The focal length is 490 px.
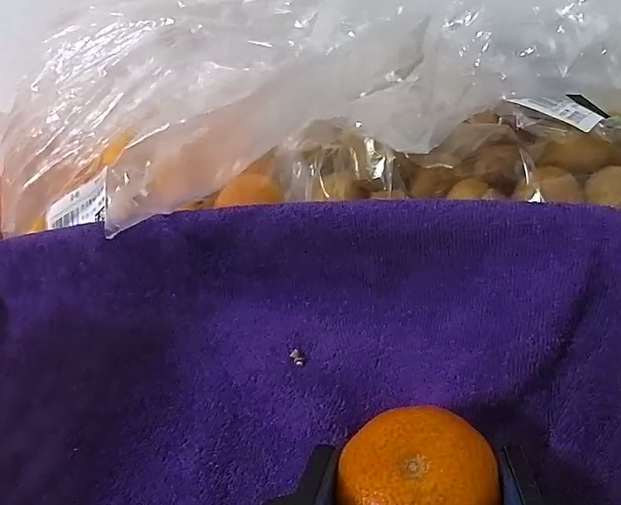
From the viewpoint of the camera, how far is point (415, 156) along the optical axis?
0.539ft

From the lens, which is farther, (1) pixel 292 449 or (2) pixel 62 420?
(2) pixel 62 420

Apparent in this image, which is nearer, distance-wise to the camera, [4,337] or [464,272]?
[464,272]

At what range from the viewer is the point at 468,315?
13.6 centimetres

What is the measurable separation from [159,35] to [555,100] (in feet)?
0.59

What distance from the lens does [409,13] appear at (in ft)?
0.51

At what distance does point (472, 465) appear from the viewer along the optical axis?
9.0 cm

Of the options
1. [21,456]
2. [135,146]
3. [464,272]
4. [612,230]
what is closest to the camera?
[612,230]

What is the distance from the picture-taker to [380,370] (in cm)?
14.1

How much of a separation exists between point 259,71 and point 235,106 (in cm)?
1.7

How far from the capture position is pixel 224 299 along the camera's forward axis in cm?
17.9

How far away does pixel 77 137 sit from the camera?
8.80 inches

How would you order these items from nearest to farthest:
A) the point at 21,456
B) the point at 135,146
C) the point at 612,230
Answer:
the point at 612,230 → the point at 21,456 → the point at 135,146

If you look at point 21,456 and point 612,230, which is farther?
point 21,456

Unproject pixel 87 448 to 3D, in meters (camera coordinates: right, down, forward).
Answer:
(-0.087, 0.067, 0.157)

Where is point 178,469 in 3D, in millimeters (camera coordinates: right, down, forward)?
(-45, 66, 140)

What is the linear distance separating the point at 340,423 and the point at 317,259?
2.10 inches

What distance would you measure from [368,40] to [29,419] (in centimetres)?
20.1

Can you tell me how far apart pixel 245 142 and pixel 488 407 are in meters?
0.13

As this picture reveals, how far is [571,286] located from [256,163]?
12.0 cm

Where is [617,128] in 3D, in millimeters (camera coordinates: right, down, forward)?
(115, -54, 158)

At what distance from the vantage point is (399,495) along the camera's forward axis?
88mm

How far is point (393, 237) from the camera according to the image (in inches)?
5.75
